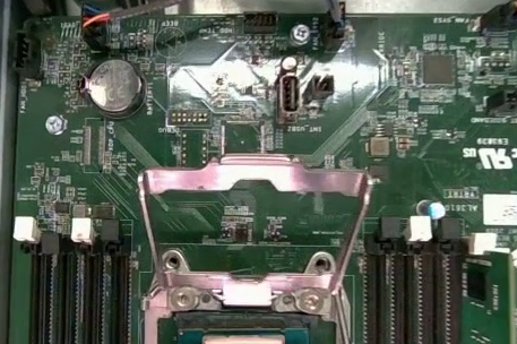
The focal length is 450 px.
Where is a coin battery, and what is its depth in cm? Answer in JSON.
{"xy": [112, 88], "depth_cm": 16.8}
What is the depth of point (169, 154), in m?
0.172
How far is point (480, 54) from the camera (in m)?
0.169
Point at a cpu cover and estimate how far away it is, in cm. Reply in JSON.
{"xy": [252, 170], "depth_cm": 11.5}
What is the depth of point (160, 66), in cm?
17.4
